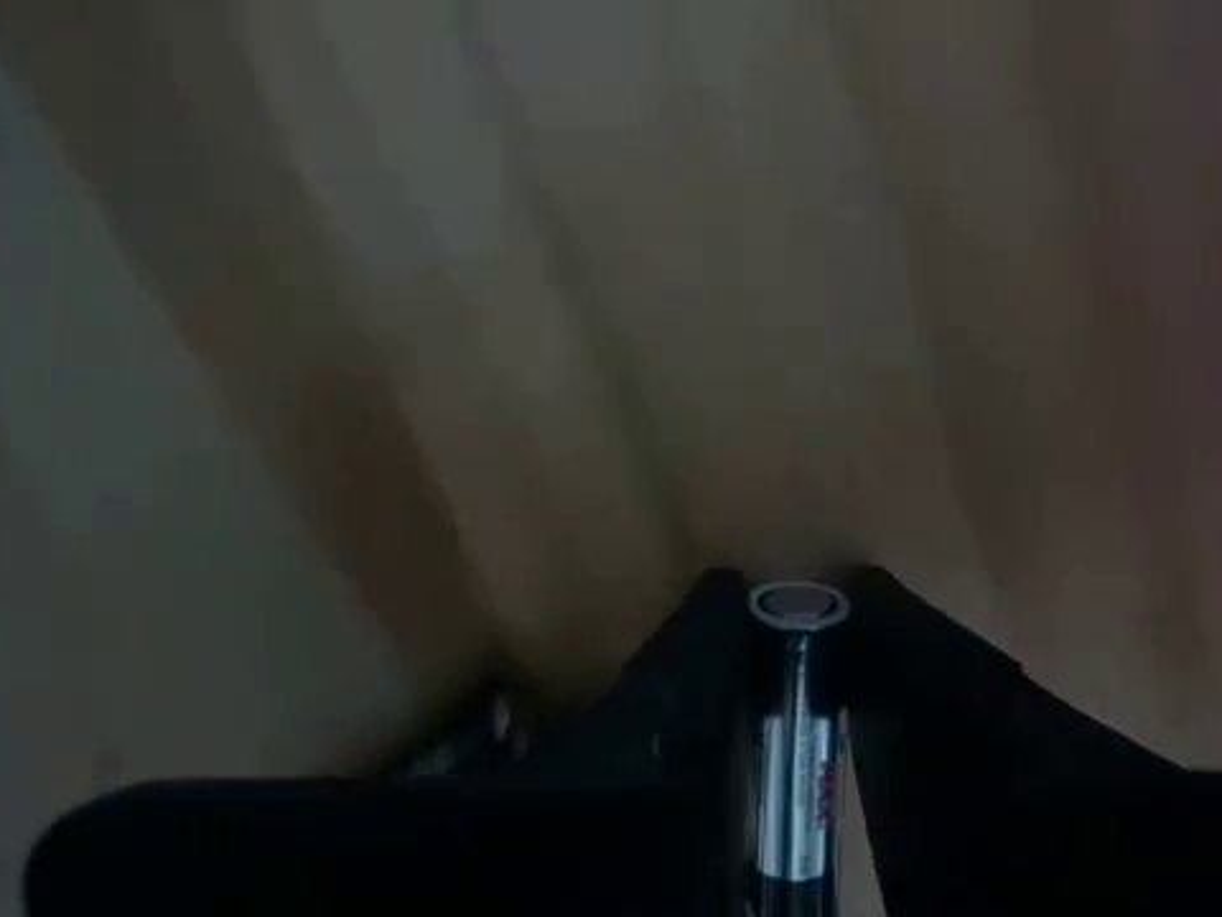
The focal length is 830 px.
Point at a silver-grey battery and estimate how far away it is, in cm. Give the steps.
Position in the image: (800, 610)
Edge pixels: (758, 748), (842, 749)
Size in the image = sqrt((842 - 758)^2 + (749 - 748)^2) = 84 px
True size ≈ 1.0 cm
Distance from the camera = focal length * true size / size in the image = 830 * 1.0 / 84 = 9.9 cm
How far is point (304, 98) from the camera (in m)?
0.094
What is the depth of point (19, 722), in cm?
10.9
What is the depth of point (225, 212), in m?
0.096
